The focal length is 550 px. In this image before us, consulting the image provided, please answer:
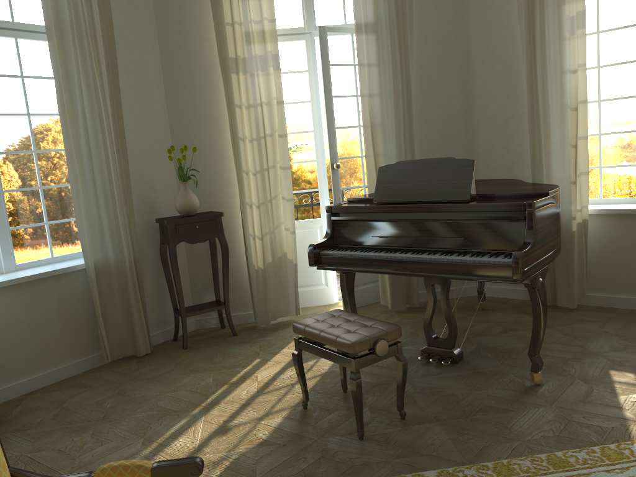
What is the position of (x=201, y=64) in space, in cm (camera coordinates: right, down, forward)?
(-105, -156, 496)

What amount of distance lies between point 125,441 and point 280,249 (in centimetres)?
238

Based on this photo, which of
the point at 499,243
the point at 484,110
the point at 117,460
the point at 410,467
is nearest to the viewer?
the point at 410,467

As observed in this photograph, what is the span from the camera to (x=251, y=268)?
202 inches

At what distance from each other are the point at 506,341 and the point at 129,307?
3.01m

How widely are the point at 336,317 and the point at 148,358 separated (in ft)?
6.68

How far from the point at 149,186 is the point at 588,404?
148 inches

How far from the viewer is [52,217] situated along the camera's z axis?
4.52 m

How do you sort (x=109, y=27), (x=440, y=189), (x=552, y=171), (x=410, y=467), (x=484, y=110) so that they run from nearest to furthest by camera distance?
(x=410, y=467), (x=440, y=189), (x=109, y=27), (x=552, y=171), (x=484, y=110)

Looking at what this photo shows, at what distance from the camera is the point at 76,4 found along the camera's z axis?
4.11 meters

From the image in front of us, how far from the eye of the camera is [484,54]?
5082mm

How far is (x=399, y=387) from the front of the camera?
310 centimetres

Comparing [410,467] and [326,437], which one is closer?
[410,467]

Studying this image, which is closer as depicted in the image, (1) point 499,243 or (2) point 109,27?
(1) point 499,243

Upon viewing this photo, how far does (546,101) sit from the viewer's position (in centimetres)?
468

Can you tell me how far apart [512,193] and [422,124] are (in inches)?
77.8

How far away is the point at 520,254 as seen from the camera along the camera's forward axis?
297 cm

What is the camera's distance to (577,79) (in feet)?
14.5

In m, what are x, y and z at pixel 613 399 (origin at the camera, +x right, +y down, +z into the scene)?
(1.69, 0.92, 3.14)

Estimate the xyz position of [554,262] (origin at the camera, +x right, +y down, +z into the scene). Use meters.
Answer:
(2.09, 0.21, 4.85)

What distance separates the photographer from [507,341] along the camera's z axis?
13.8 feet

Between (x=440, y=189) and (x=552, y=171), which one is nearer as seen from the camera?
(x=440, y=189)

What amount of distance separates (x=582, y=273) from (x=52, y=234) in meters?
4.44
